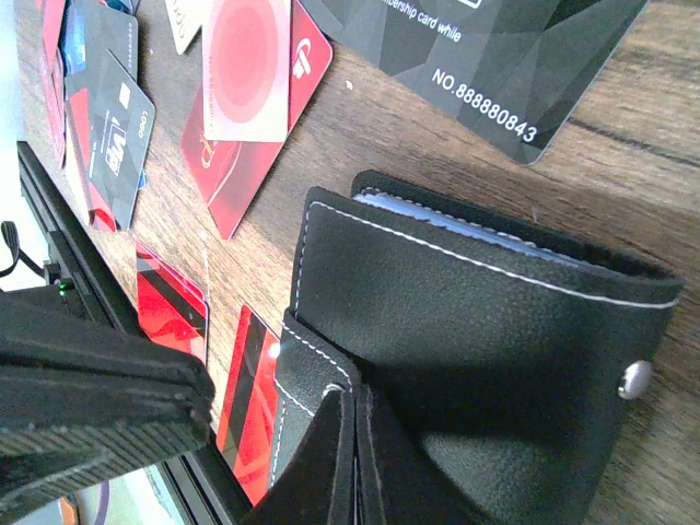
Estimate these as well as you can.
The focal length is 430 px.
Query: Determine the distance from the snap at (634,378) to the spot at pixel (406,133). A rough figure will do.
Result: 67 millimetres
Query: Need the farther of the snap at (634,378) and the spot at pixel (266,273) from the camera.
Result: The spot at pixel (266,273)
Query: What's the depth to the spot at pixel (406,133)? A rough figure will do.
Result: 101 millimetres
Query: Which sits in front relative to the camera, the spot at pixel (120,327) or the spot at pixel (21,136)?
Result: The spot at pixel (120,327)
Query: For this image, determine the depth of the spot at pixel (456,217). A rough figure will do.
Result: 90 millimetres
